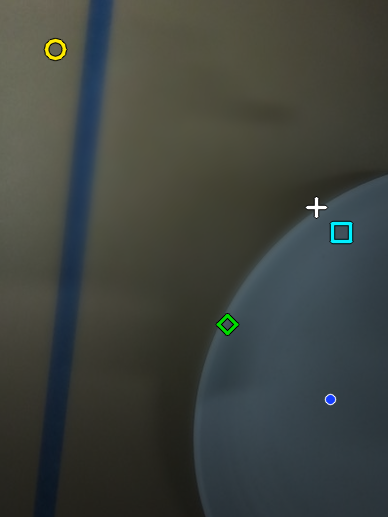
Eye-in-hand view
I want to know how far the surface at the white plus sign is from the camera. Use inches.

8.4 inches

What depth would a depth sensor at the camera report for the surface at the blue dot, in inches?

8.3 inches

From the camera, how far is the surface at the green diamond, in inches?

7.4 inches

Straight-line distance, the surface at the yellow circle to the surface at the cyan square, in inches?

5.8 inches

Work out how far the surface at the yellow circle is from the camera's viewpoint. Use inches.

7.8 inches

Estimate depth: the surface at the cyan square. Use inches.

7.7 inches

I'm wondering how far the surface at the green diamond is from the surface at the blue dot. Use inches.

2.7 inches

